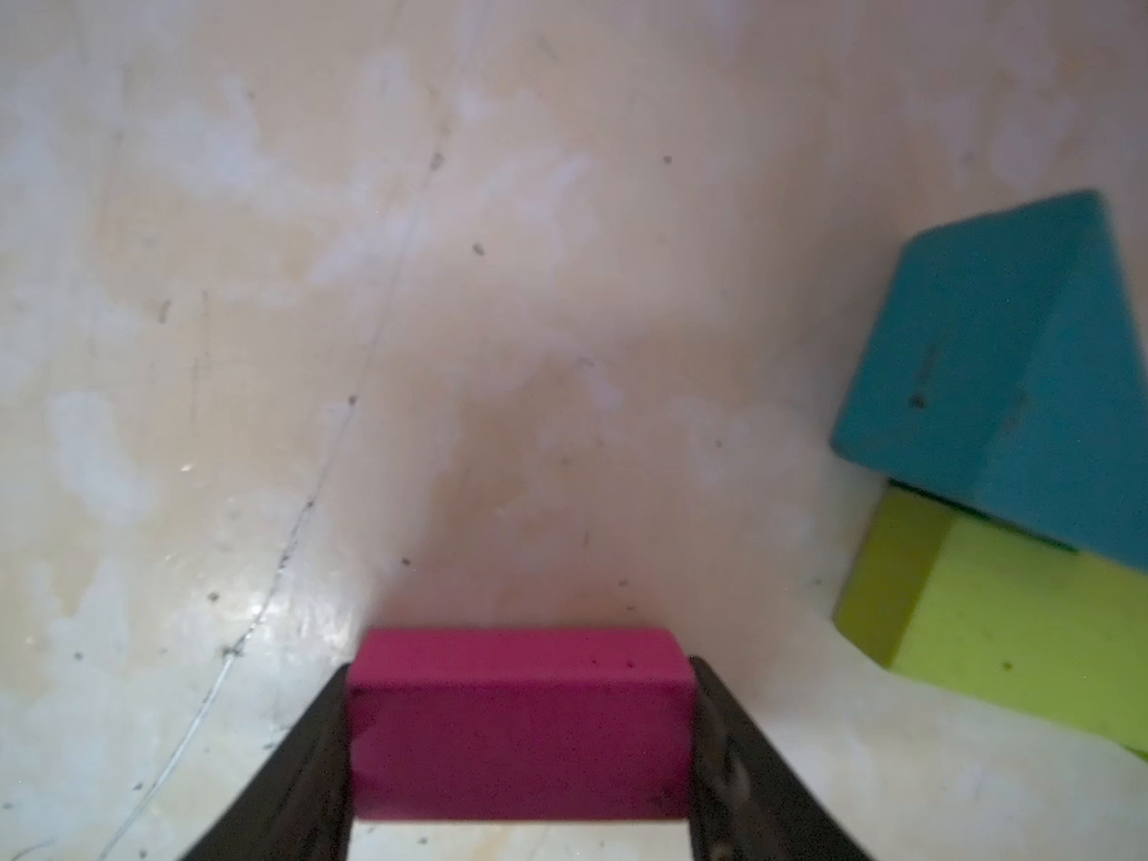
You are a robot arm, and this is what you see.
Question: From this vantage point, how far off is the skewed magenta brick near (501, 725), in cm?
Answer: That's 8.3 cm.

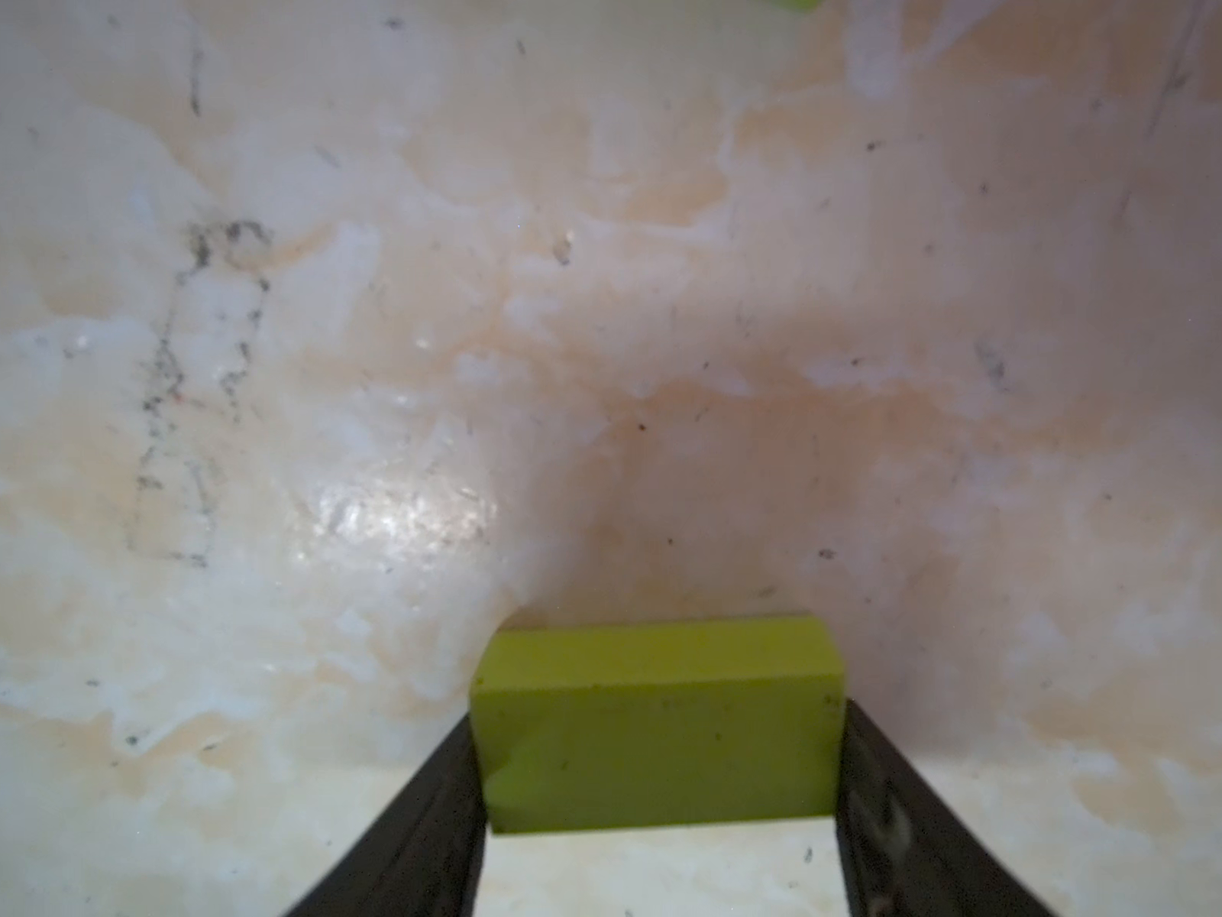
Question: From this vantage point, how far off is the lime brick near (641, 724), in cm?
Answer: That's 8.3 cm.

